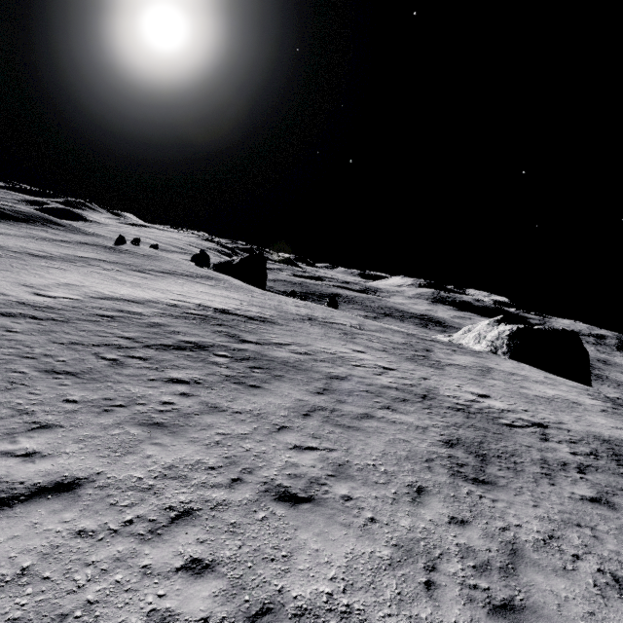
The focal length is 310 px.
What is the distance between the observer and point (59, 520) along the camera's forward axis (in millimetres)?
5027

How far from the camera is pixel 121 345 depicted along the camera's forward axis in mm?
12727

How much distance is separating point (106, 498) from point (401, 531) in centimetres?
580

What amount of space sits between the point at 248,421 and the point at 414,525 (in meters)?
5.08

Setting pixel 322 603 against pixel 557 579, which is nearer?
pixel 322 603

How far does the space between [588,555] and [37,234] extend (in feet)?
193

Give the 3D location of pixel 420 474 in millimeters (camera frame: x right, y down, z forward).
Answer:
(3076, 4621, 8828)

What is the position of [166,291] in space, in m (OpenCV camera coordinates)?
(-12.14, -1.68, 26.16)

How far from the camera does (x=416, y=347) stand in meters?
28.1

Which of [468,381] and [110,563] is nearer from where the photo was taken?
[110,563]

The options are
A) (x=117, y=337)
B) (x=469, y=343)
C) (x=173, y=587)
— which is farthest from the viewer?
(x=469, y=343)

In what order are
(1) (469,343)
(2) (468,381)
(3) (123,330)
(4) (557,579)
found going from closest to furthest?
(4) (557,579)
(3) (123,330)
(2) (468,381)
(1) (469,343)

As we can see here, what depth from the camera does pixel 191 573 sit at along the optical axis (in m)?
4.70

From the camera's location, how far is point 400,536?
641 centimetres

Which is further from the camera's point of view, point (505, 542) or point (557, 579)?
point (505, 542)

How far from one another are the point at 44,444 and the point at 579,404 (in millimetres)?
28316

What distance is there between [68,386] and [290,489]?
6957mm

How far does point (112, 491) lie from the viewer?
5816 mm

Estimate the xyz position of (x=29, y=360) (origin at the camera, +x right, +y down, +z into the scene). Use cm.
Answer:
(-883, 154, 976)

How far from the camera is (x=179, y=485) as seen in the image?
6.34m

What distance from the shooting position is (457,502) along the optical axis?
798 centimetres

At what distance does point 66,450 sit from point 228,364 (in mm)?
7135

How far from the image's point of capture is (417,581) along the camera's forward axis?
5.48 meters
